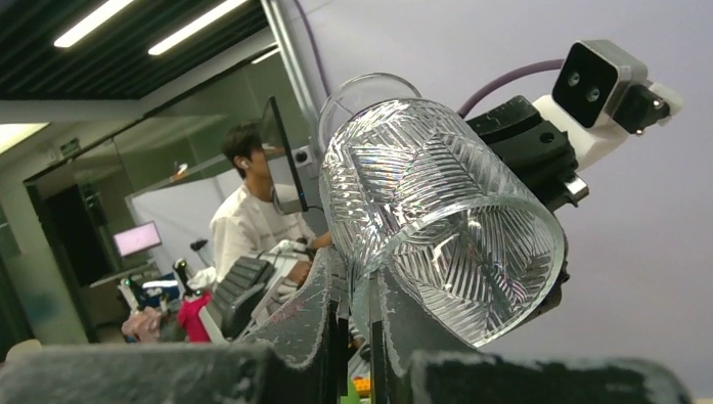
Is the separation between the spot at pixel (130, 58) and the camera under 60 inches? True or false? False.
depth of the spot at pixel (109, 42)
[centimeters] 335
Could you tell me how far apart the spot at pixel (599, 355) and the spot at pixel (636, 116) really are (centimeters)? 67
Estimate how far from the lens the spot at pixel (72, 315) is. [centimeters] 469
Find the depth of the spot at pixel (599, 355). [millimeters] 768
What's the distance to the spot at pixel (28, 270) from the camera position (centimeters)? 476
